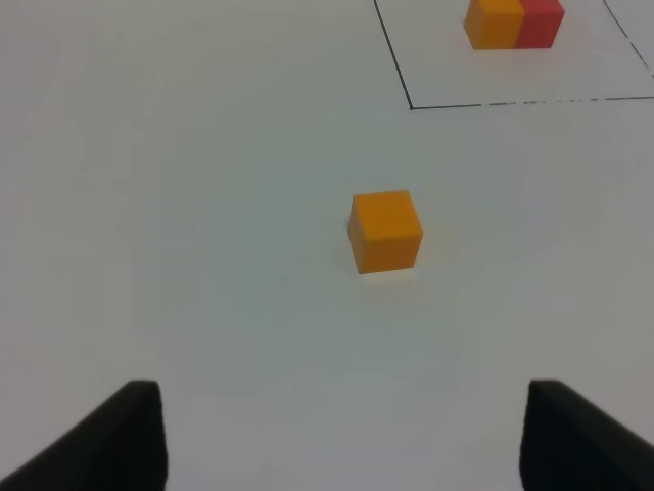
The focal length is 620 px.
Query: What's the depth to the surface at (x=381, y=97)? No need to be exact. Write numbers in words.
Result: fifty-three centimetres
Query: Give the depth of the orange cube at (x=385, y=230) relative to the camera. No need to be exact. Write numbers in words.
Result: forty centimetres
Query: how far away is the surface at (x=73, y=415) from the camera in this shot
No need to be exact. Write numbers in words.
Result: thirty-five centimetres
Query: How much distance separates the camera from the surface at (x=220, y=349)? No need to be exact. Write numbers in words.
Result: thirty-eight centimetres
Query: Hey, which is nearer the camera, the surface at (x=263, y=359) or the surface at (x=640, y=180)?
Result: the surface at (x=263, y=359)
